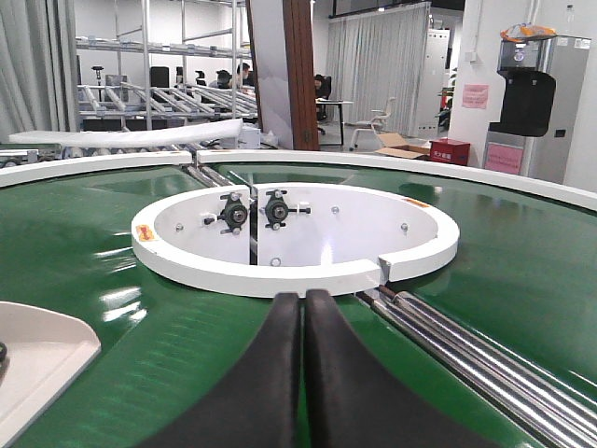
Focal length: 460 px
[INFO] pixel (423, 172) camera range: 161 cm
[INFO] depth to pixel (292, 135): 217 cm
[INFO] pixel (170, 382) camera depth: 48 cm
